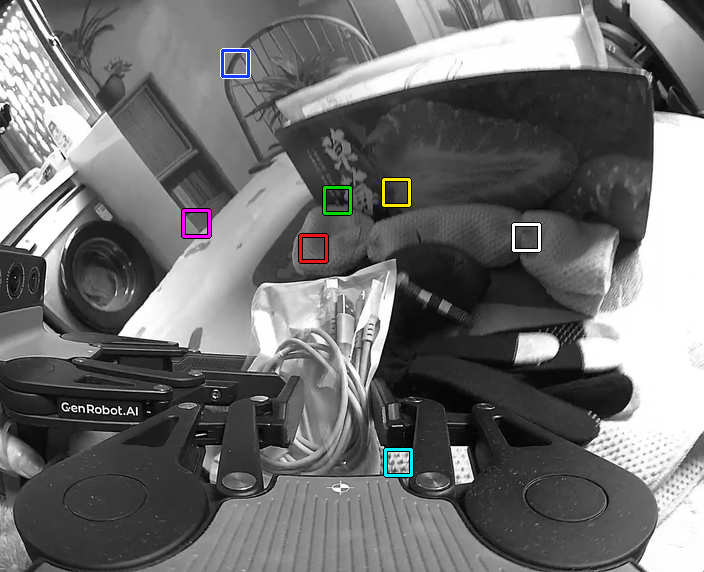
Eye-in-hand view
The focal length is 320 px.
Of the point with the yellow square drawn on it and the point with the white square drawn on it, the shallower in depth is the point with the white square drawn on it.
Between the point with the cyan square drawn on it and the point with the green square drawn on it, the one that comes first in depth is the point with the cyan square drawn on it.
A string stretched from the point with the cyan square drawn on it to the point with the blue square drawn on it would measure 93 cm.
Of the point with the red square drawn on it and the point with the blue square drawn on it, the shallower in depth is the point with the red square drawn on it.
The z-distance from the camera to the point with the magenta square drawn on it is 100 cm.
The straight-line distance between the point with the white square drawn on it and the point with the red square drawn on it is 18 cm.
